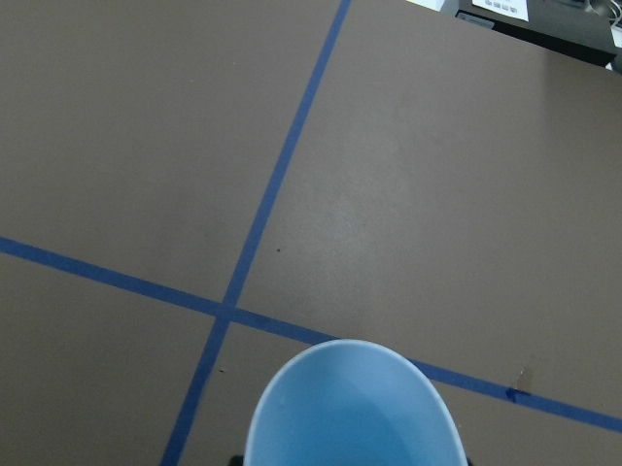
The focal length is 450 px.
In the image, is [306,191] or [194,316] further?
[306,191]

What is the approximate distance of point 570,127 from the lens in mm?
450

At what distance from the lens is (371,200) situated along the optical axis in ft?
1.21

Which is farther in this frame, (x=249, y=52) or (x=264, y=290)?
(x=249, y=52)

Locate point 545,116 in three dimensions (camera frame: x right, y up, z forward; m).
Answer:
(0.235, 0.115, 0.449)

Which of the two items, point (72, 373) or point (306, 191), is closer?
point (72, 373)

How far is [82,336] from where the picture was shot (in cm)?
28.5

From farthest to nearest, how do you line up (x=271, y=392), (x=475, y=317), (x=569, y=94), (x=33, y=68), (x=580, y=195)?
(x=569, y=94) > (x=580, y=195) > (x=33, y=68) > (x=475, y=317) > (x=271, y=392)

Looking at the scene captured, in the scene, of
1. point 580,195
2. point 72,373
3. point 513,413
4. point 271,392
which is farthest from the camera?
point 580,195

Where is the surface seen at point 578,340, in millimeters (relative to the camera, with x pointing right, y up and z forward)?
(208, -85, 348)

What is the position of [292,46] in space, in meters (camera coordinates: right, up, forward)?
(-0.018, 0.177, 0.428)

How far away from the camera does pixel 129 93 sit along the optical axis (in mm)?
371

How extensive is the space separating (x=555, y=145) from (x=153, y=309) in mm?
393

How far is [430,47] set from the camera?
46.3 centimetres

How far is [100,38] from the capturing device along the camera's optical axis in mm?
391

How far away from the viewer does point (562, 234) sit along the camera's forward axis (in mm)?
390

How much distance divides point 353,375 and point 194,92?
0.29 meters

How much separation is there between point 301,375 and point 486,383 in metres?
0.21

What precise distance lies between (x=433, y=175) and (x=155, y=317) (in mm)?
255

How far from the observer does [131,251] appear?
31.4 centimetres

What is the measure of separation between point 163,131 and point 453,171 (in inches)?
9.81

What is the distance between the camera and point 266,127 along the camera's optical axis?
0.38 meters

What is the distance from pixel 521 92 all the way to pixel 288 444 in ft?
1.41
